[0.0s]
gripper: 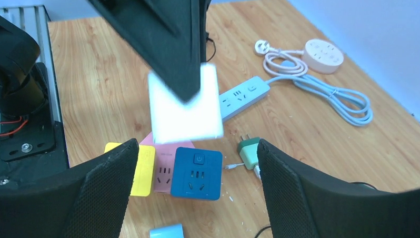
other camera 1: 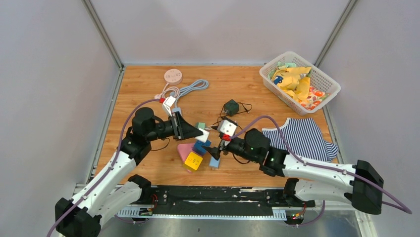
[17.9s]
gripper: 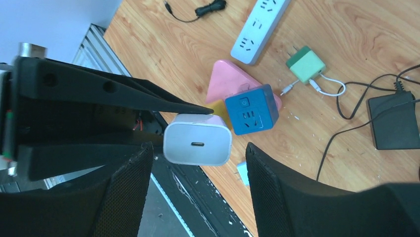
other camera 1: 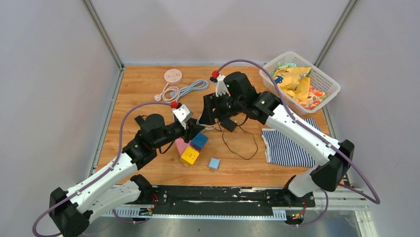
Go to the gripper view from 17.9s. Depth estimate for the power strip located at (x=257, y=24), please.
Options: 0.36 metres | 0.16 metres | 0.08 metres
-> 0.36 metres
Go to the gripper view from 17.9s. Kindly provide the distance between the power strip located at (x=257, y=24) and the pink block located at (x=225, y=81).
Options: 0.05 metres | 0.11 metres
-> 0.11 metres
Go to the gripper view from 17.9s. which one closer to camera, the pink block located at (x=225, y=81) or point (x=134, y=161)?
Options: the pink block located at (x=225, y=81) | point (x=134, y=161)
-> point (x=134, y=161)
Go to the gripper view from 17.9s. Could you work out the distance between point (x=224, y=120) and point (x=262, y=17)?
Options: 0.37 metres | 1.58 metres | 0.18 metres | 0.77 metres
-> 0.18 metres
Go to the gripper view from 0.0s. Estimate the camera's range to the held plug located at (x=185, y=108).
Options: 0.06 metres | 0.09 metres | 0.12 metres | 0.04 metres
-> 0.12 metres
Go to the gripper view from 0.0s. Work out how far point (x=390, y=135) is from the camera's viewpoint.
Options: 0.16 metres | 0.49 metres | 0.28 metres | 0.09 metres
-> 0.49 metres
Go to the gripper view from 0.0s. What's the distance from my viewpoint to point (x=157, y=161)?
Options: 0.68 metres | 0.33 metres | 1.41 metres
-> 0.33 metres
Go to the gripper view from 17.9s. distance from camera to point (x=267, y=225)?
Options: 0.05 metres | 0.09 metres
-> 0.09 metres
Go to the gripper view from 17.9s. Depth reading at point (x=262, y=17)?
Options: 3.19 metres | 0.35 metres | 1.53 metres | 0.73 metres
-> 0.35 metres
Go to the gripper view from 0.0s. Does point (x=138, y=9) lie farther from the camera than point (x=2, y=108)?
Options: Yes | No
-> No
